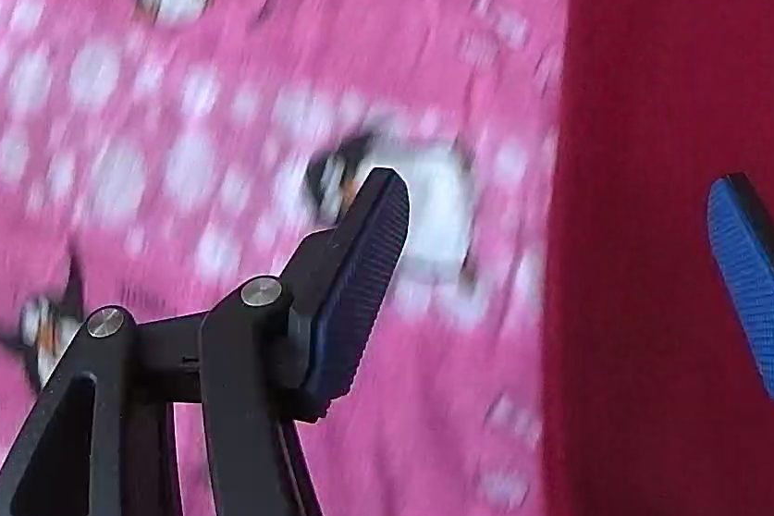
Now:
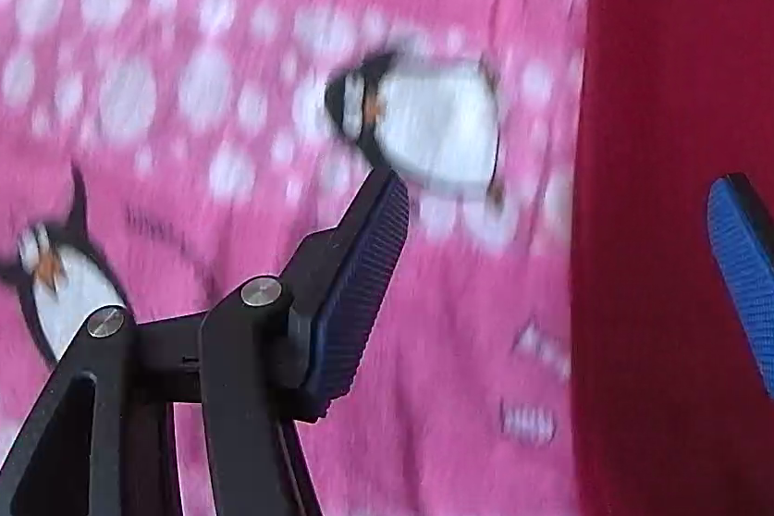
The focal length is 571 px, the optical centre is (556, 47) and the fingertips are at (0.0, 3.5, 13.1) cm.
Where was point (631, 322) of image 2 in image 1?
[599, 391]
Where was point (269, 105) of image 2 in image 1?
[251, 188]
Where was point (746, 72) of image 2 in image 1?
[721, 141]
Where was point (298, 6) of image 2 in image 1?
[278, 87]
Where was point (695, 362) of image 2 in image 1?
[661, 428]
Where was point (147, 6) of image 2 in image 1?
[132, 86]
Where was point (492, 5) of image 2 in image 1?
[467, 83]
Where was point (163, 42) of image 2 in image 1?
[149, 123]
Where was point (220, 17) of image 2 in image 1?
[203, 99]
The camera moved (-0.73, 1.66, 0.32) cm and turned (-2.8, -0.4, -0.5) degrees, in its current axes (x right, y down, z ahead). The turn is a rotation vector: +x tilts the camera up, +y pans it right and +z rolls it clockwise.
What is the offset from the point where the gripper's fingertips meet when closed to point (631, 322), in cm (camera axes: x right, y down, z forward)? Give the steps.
In image 1: (599, 391)
Lens distortion: too large to triangulate
Depth: about 13.8 cm
Right of the camera: about 2.0 cm
Down from the camera: about 7.3 cm
Offset = (right, down, depth) - fingertips = (2.0, 7.3, 13.8) - (0.0, 3.5, 13.1) = (2.0, 3.8, 0.7) cm
If I closed now, would that point be between the fingertips? no
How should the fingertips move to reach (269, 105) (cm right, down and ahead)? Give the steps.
In image 1: (251, 188)
Lens distortion: too large to triangulate
Depth: about 14.3 cm
Right of the camera: about -7.9 cm
Down from the camera: about 1.6 cm
Offset = (right, down, depth) - fingertips = (-7.9, 1.6, 14.3) - (0.0, 3.5, 13.1) = (-7.9, -1.9, 1.2) cm
If I closed now, would that point be between the fingertips? no
